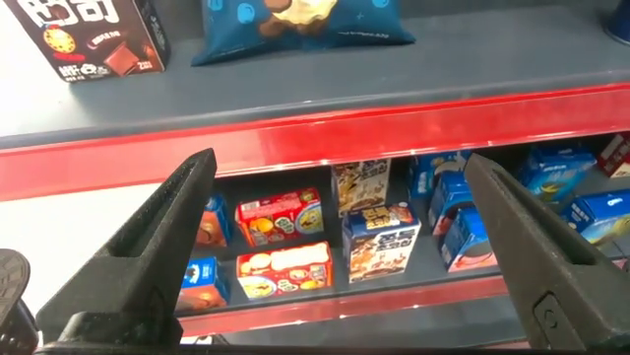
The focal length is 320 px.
the orange box @ (281, 271) span - 0.154 m
the can @ (617, 29)–the red strip @ (302, 141) distance - 0.318 m
